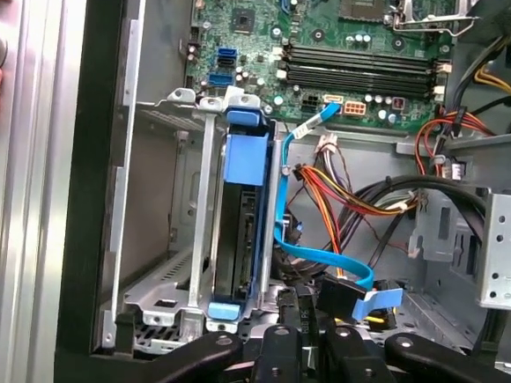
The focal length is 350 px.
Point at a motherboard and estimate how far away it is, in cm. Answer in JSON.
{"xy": [298, 33], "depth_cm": 33.0}
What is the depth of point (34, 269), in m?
0.356
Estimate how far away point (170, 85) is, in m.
0.300
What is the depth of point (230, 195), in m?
0.196
